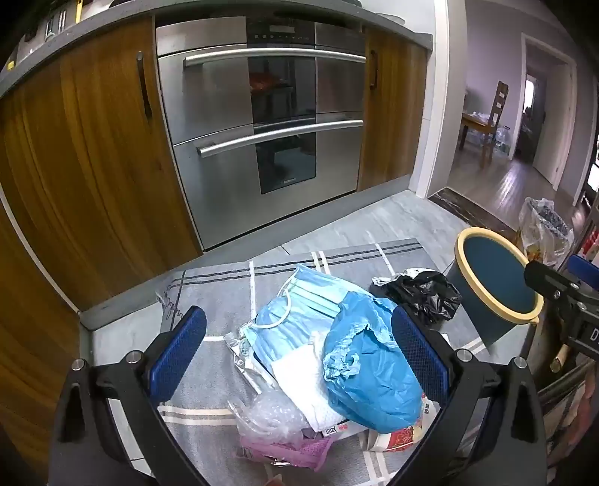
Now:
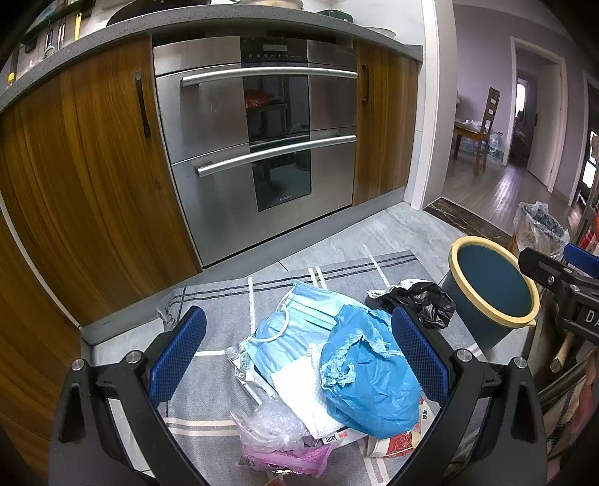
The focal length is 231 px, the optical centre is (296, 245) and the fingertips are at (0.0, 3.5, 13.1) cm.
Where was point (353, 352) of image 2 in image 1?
[358, 342]
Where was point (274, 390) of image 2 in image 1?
[274, 379]
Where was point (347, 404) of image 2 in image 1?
[350, 397]
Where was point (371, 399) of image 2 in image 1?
[375, 392]
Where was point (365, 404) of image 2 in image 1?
[368, 397]
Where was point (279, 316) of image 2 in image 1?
[281, 301]
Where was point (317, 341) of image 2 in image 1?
[320, 329]
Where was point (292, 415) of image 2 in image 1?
[292, 406]
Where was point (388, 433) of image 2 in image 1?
[390, 427]
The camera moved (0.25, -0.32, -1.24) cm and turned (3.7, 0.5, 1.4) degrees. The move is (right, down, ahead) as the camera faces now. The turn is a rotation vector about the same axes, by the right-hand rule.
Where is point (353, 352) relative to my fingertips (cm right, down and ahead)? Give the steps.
Same point in image 1: (358, 342)
Lens distortion: too large to triangulate
Depth ≈ 22.1 cm
Right of the camera ≈ 6.1 cm
Down from the camera ≈ 11.4 cm
Offset = (right, down, depth) - fingertips = (6.1, 11.4, 22.1) - (0.0, 3.5, 13.1) = (6.1, 7.9, 9.0) cm
If I closed now, would that point be between the fingertips? no
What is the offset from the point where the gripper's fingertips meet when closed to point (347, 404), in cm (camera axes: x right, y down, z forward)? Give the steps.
Same point in image 1: (350, 397)
Lens distortion: too large to triangulate
Depth ≈ 16.7 cm
Right of the camera ≈ 4.6 cm
Down from the camera ≈ 14.2 cm
Offset = (right, down, depth) - fingertips = (4.6, 14.2, 16.7) - (0.0, 3.5, 13.1) = (4.6, 10.7, 3.6) cm
If I closed now, would that point be between the fingertips? no
